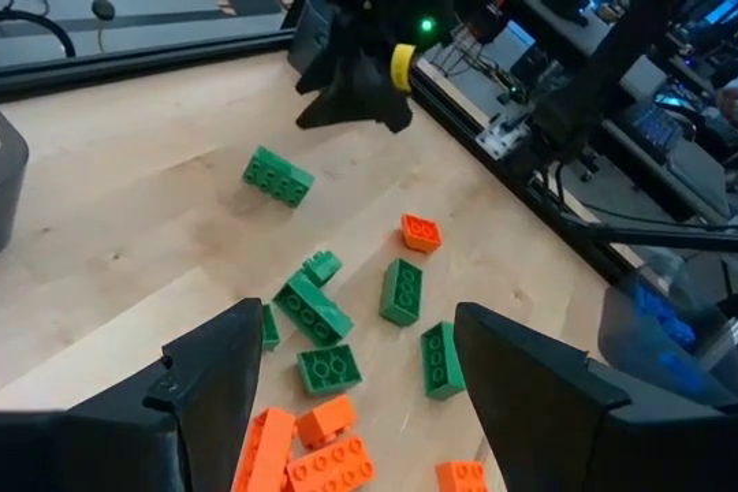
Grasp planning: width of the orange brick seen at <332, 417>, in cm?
2.6 cm
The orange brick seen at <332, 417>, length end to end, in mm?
42 mm
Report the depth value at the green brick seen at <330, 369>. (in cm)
34.5 cm
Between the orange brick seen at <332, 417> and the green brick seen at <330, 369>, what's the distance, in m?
0.044 m
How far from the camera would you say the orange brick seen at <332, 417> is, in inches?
12.1 in
